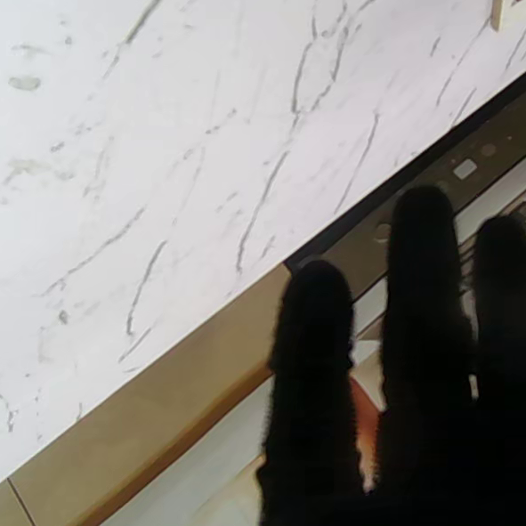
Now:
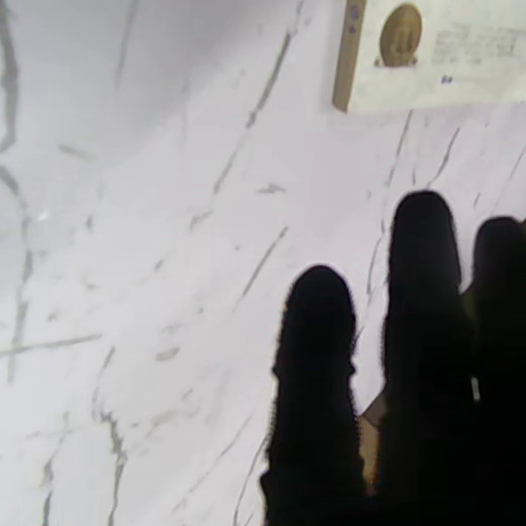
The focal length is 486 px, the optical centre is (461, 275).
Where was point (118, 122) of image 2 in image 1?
out of view
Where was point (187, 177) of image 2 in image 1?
out of view
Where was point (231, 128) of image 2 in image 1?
out of view
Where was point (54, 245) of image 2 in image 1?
out of view
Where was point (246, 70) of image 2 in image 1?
out of view
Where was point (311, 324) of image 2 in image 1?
on the gripper
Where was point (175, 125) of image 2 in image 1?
out of view
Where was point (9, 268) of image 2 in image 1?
out of view
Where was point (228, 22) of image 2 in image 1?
out of view
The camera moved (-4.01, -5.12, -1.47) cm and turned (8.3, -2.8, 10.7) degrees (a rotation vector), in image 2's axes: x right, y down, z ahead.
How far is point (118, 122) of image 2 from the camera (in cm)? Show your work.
In image 1: out of view, so can't triangulate
Depth ≈ 14.6 cm
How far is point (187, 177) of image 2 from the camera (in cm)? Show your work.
In image 1: out of view, so can't triangulate
Depth ≈ 17.6 cm
